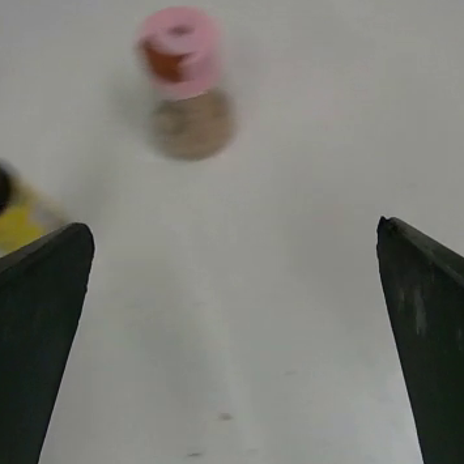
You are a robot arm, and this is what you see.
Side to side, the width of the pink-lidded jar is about 42 mm.
